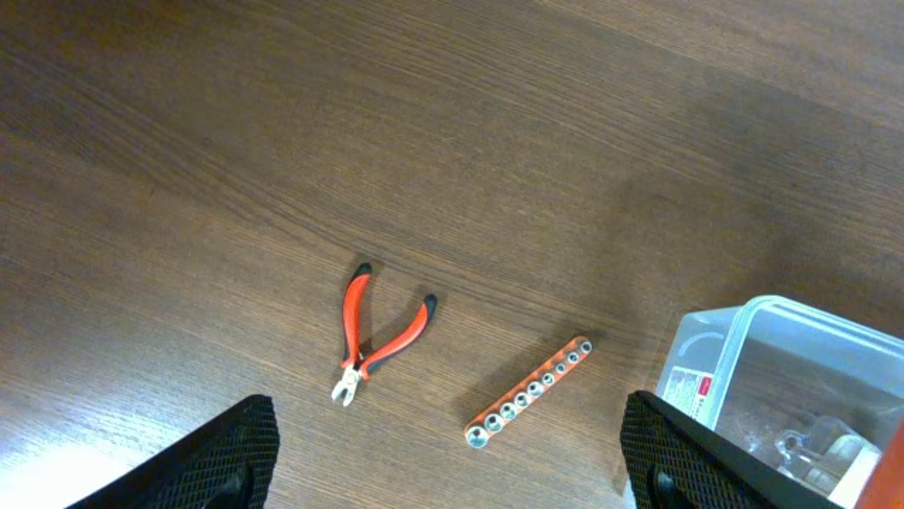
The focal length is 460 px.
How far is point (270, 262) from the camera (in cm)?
37.6
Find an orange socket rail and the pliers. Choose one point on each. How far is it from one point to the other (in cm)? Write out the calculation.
Orange socket rail: pixel (490, 422), depth ≈ 35.9 cm
Pliers: pixel (359, 366), depth ≈ 35.9 cm
Gap across the image ≈ 11.1 cm
Depth gap = 35.9 - 35.9 = 0.0 cm
Straight-line distance = √(gap across the image² + depth gap²) = √(11.1² + 0.0²) = 11.1 cm
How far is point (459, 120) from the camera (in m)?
0.39
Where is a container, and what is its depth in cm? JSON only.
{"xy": [777, 366], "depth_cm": 36.9}
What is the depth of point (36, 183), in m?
0.38
